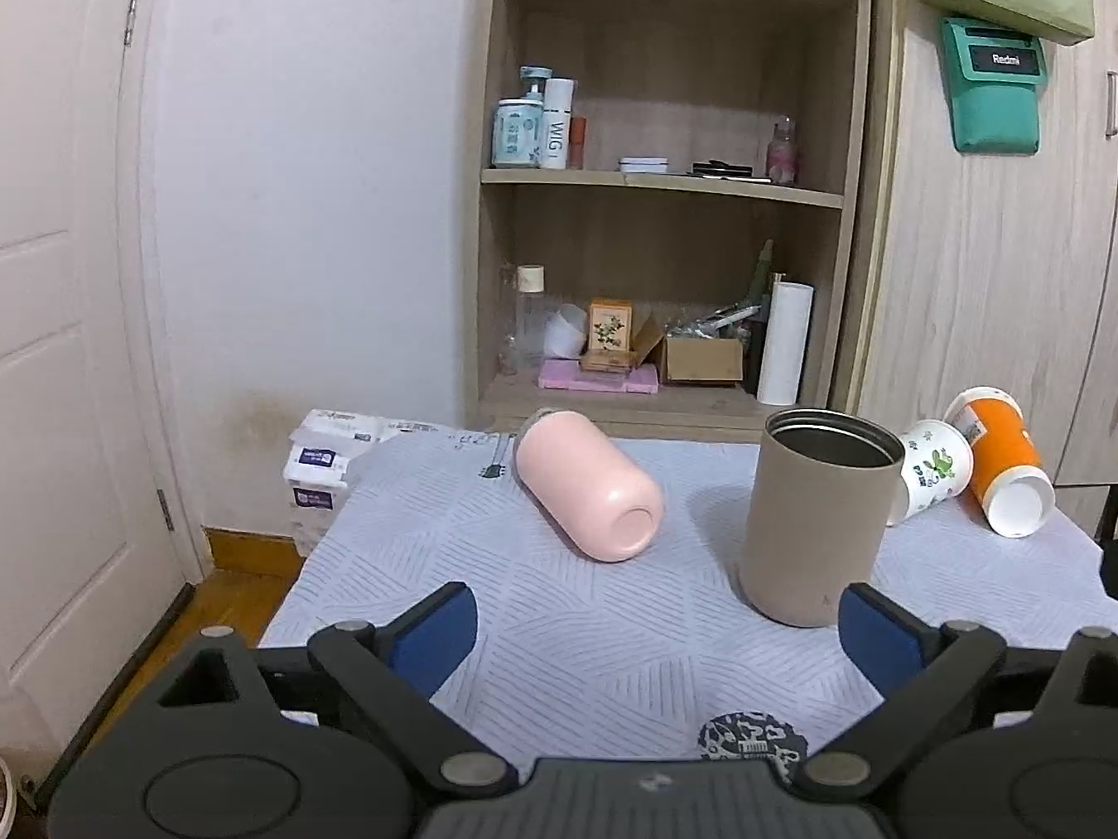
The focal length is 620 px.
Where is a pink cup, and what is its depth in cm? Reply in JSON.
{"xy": [590, 486], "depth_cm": 35.6}
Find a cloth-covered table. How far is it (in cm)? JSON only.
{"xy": [611, 656], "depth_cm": 29.6}
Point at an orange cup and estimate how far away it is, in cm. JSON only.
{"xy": [1000, 461], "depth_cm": 43.7}
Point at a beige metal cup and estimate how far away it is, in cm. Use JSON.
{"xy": [818, 515], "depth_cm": 29.6}
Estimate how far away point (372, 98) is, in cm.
92.9
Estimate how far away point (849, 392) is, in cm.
78.0
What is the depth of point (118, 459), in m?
0.96
